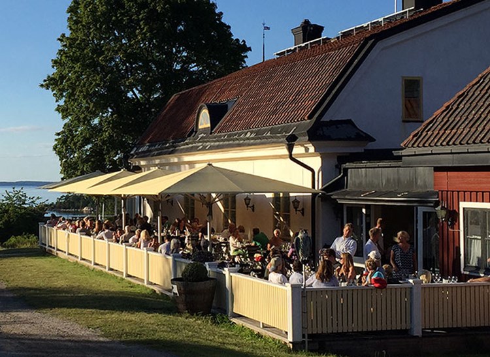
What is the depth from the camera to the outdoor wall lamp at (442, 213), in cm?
1554.7
